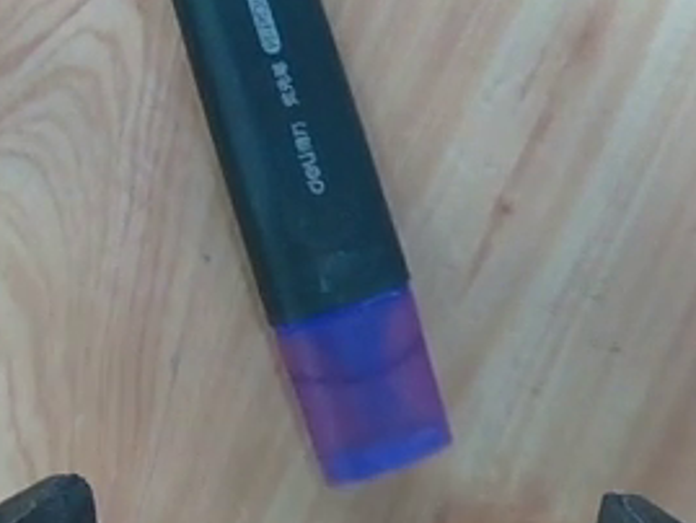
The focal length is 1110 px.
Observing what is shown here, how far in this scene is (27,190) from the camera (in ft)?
0.645

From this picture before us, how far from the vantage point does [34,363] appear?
0.650 ft

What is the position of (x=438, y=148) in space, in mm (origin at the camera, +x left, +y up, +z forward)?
(-18, 21, 219)

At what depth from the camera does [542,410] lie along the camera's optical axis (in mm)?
228

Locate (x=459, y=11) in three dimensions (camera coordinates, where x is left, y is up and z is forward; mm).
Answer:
(-22, 47, 219)

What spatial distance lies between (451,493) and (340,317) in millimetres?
51

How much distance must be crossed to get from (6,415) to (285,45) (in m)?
0.081

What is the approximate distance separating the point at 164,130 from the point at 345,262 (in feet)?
0.133

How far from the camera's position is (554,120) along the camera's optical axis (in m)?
0.226

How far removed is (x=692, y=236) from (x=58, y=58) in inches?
5.23

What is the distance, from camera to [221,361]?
208 mm

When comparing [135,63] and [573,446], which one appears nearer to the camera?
[135,63]

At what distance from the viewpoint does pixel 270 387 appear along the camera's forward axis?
21.1 cm

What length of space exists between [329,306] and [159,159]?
4.1cm

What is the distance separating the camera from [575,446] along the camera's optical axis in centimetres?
23.0

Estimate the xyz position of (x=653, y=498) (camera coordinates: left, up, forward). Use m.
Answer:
(-0.067, -0.052, 0.237)

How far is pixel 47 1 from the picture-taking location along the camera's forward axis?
0.197m

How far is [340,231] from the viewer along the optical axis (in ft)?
0.640
